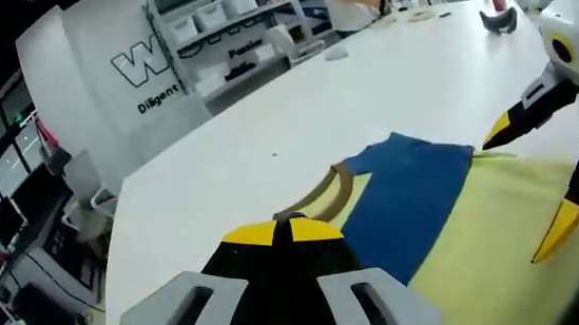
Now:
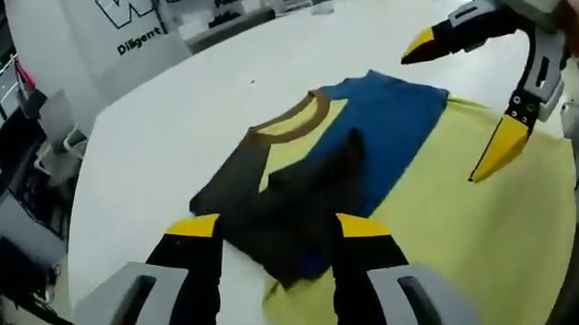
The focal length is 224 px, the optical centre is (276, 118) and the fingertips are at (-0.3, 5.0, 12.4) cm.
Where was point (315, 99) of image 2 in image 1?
[338, 175]
